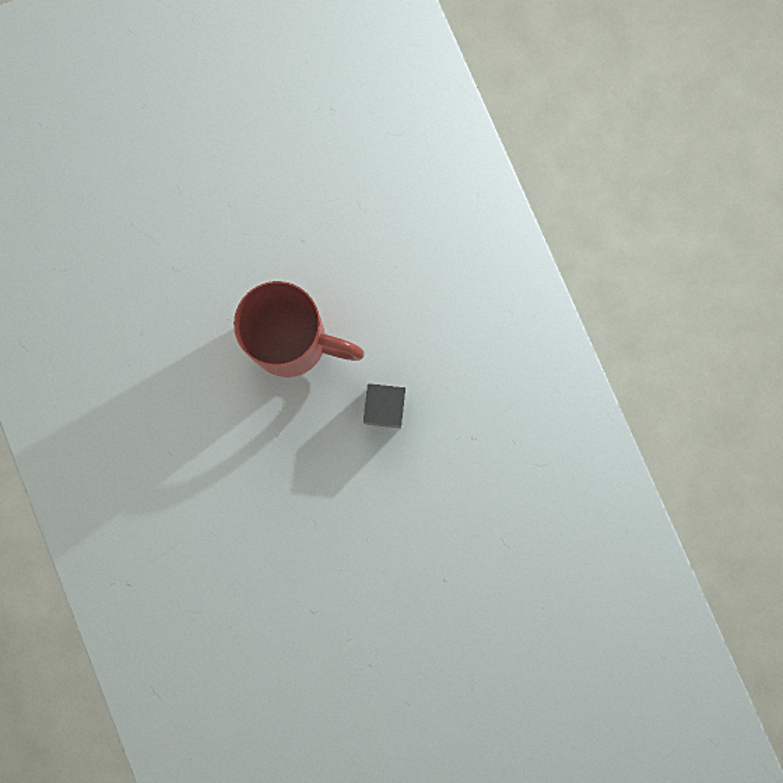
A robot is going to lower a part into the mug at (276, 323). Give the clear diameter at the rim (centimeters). 6.7 cm
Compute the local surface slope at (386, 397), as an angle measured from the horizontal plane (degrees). 0°
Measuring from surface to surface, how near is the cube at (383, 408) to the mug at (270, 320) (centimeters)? 2.1 cm
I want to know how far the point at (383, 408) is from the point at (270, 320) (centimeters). 13.3 cm
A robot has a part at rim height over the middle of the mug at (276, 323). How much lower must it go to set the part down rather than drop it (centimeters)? 7.7 cm
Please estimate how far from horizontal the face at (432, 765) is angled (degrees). 0°
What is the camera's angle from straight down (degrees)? 6°
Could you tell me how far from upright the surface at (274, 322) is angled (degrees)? 90°
